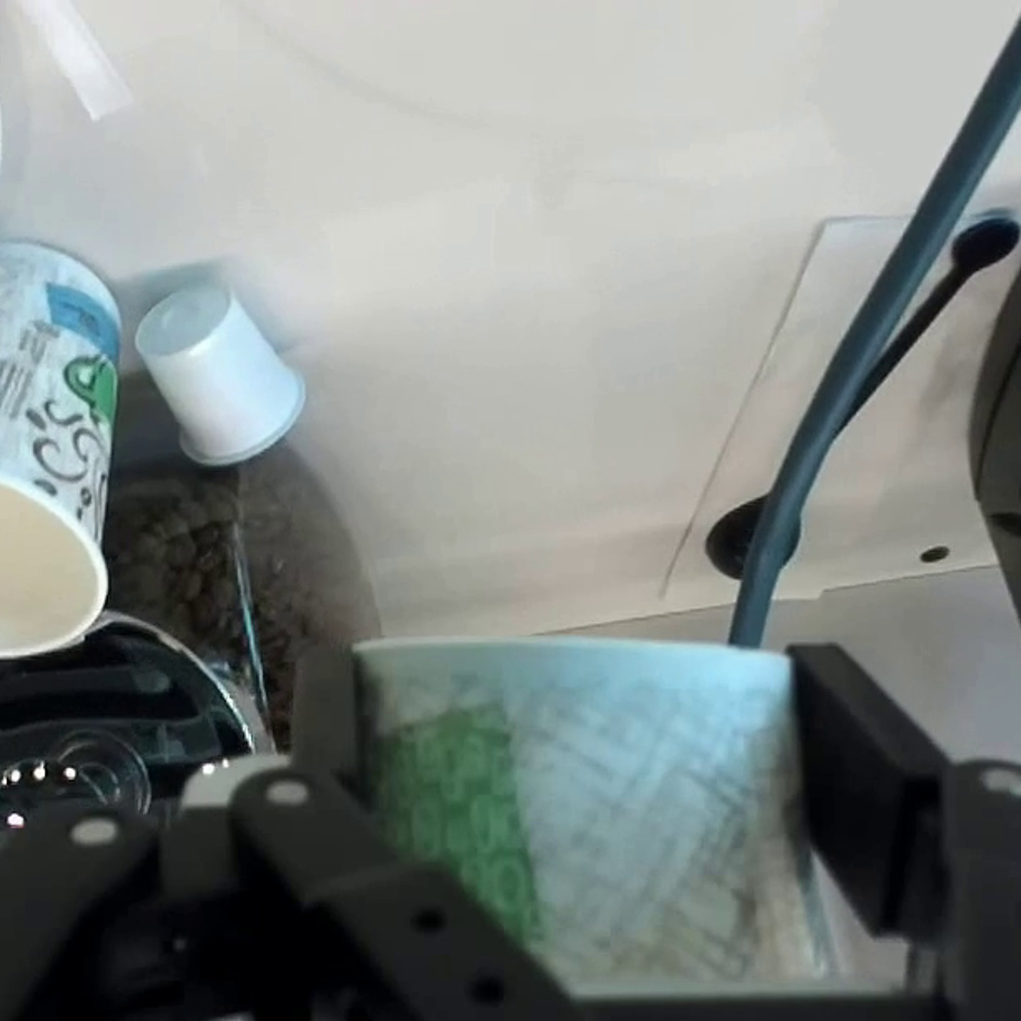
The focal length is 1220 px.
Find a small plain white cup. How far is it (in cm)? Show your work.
Position in the image: (221, 374)
Opposite edges: (154, 303), (269, 447)
Span in the image = √((269 - 154)² + (447 - 303)²) = 184 px
Real span ≈ 6.2 cm
Distance = focal length × real span / span in the image = 1220 × 6.2 / 184 = 41.1 cm
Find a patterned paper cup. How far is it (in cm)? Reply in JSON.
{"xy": [644, 818], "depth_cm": 14.6}
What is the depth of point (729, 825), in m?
0.148
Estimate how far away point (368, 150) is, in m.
0.381
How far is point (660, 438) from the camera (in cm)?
50.6
